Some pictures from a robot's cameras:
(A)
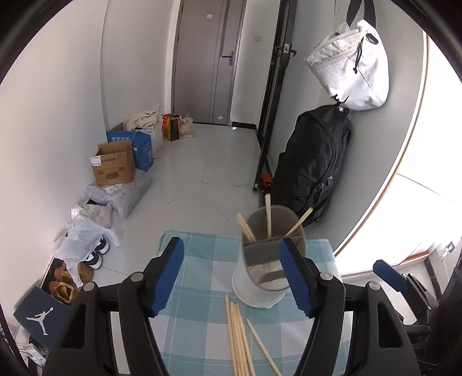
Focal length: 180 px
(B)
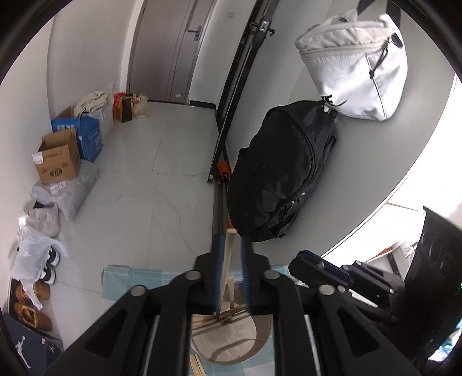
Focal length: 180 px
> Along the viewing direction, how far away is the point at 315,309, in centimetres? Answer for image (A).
roughly 6.0 cm
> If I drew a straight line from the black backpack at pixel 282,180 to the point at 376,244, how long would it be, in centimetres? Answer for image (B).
roughly 58.9 cm
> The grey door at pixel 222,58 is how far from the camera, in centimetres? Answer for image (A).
roughly 177.8 cm
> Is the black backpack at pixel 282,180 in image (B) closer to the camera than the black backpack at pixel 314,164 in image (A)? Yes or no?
yes
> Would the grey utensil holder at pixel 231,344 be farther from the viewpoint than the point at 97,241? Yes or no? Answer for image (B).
no
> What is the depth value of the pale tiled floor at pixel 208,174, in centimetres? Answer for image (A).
roughly 139.8 cm
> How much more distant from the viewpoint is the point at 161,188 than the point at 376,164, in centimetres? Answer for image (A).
roughly 84.4 cm
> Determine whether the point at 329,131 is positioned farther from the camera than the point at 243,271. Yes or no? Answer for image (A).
yes
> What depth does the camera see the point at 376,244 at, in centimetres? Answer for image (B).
roughly 55.9 cm
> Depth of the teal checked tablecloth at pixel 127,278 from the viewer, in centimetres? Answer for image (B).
roughly 28.6 cm
